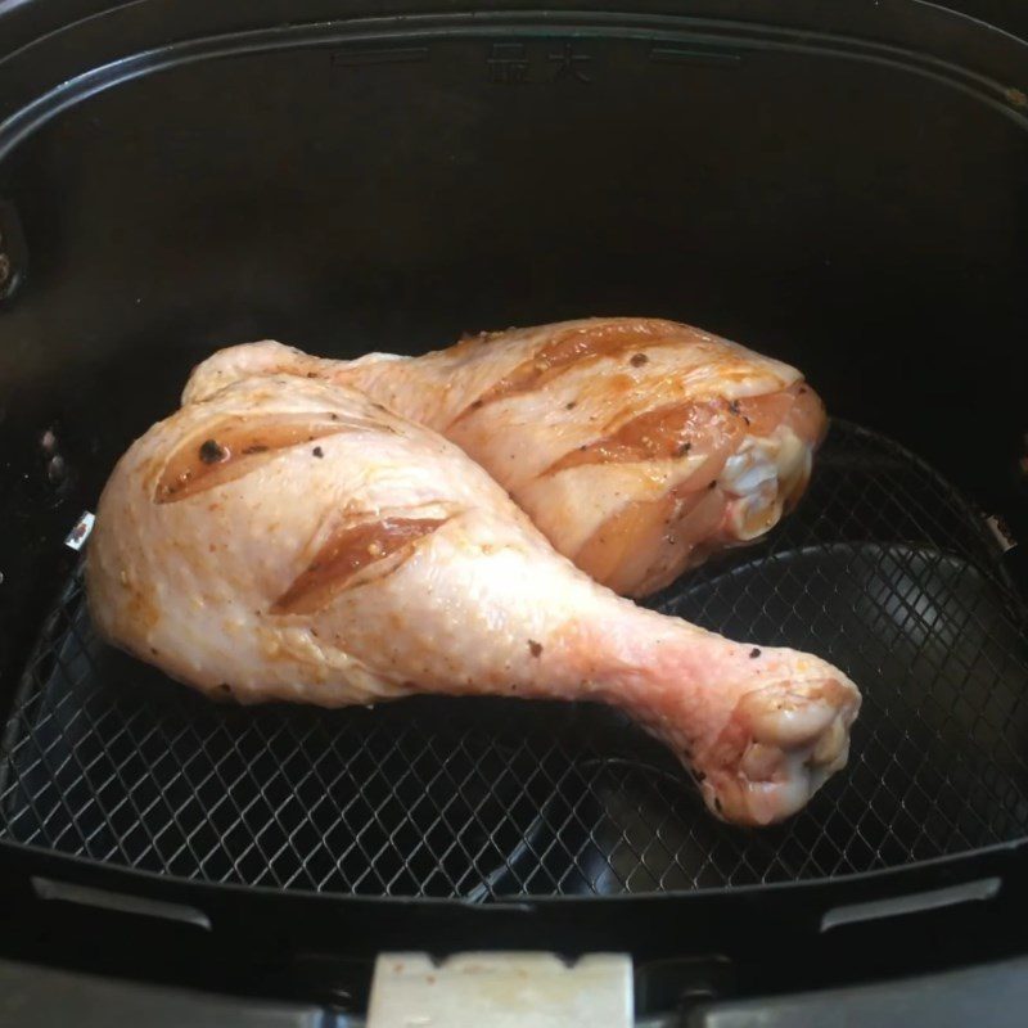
From the surface at 713,67 to the chicken drumstick at 420,594 it is one hundred twenty-eight millimetres.
The distance between the lens and the chicken drumstick at 420,594 is three hundred sixteen millimetres.
The camera sees the surface at 663,356 at a depth of three hundred forty-eight millimetres.
Measured from the camera, the surface at 713,67 is three hundred sixty millimetres away.
The range from the camera to the surface at 945,7 is three hundred forty-seven millimetres.
